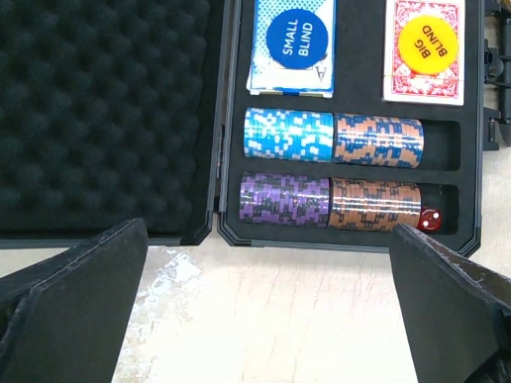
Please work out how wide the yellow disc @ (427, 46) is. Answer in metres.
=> roughly 0.048 metres
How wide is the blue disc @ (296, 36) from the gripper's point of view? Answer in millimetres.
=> Best guess: 48 millimetres.
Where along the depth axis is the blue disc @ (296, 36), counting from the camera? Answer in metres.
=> The blue disc @ (296, 36) sits about 0.336 metres away.
